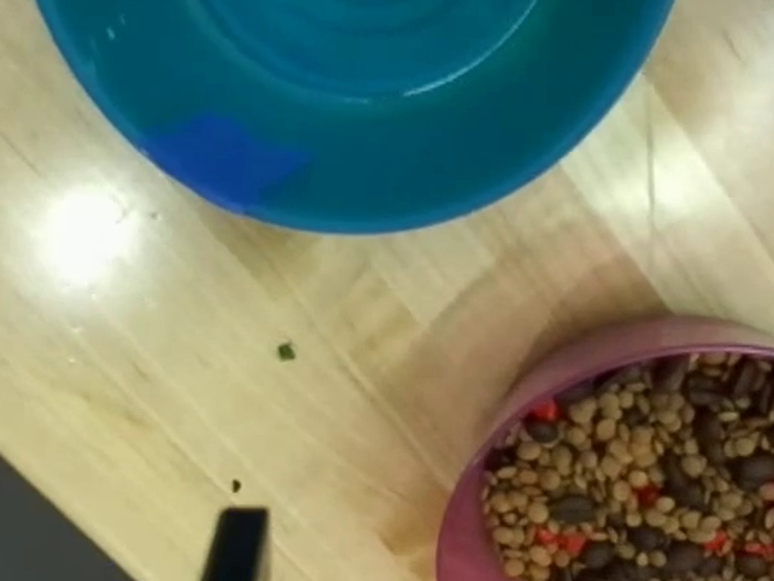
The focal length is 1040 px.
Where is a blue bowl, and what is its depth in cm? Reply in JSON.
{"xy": [355, 71], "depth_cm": 23.8}
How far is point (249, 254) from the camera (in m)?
0.269
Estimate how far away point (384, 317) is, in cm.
27.4
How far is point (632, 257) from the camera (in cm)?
26.0
